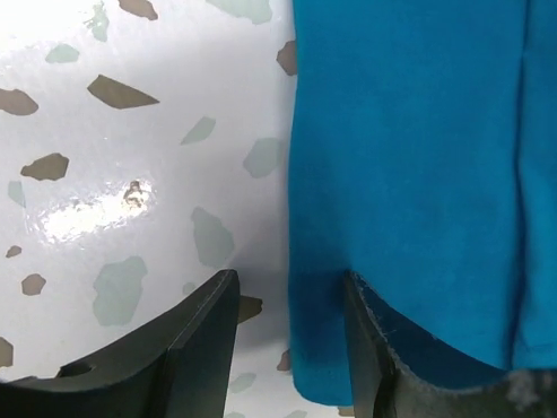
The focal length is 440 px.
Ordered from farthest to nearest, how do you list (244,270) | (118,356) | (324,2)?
(244,270) > (324,2) > (118,356)

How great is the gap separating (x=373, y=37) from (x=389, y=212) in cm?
5.7

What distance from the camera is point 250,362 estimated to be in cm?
16.6

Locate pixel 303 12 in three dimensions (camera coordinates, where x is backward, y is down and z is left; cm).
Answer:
(-12.3, -5.5, -0.7)

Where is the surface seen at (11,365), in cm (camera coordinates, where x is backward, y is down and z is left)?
(-15.5, 5.3, 9.0)

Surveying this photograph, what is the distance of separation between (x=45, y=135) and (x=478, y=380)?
4.97 inches

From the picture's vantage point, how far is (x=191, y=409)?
0.090m

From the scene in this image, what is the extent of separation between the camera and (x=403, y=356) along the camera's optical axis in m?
0.078

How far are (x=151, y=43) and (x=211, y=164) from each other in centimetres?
3.8

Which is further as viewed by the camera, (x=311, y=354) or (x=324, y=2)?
(x=311, y=354)

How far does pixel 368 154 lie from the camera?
0.462ft

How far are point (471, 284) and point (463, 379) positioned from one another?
0.345 ft

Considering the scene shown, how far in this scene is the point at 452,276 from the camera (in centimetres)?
15.7

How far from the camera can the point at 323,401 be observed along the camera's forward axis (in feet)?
0.566

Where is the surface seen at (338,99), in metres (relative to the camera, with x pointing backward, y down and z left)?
(-0.133, -0.033, -0.018)

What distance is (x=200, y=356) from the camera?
9.6cm

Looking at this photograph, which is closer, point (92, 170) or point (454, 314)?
point (92, 170)

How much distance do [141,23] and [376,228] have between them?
9.5 cm

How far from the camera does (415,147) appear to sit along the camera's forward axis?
14.2 cm

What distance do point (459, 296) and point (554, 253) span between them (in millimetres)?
37

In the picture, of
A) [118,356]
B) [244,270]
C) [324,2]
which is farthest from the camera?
[244,270]

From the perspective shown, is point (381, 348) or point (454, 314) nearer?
point (381, 348)

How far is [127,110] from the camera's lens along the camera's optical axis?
0.130m
